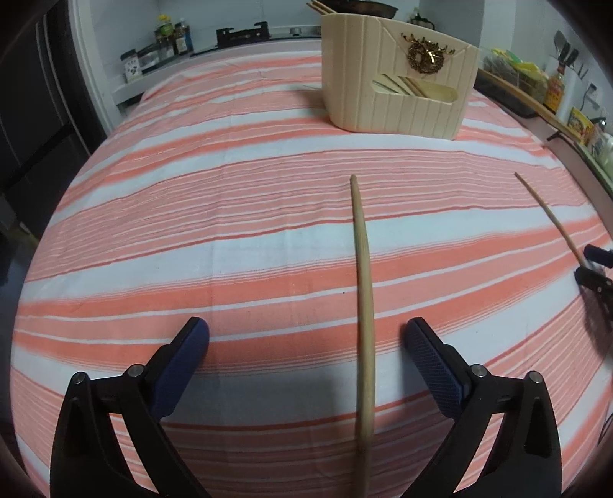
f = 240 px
Is the cream utensil holder seen at (398, 80) in front of the wooden chopstick seen at (362, 299), as seen from the camera? (yes/no)
no

Work out how far the spot at pixel (113, 295) is from the camera's viewpoint. No need to be exact. Answer in a sentence.
The camera is 120 millimetres from the spot at pixel (113, 295).

Give me the depth of the spot at pixel (472, 259). No need to be exact. Answer in a sentence.
The camera is 127 millimetres from the spot at pixel (472, 259).

Tell me which of the spot at pixel (114, 339) and the spot at pixel (279, 446) sits nearer to the lens. Answer in a sentence.
The spot at pixel (279, 446) is in front.

Is the spot at pixel (472, 363) less than 70 millimetres away from where the picture was taken? (yes/no)
no

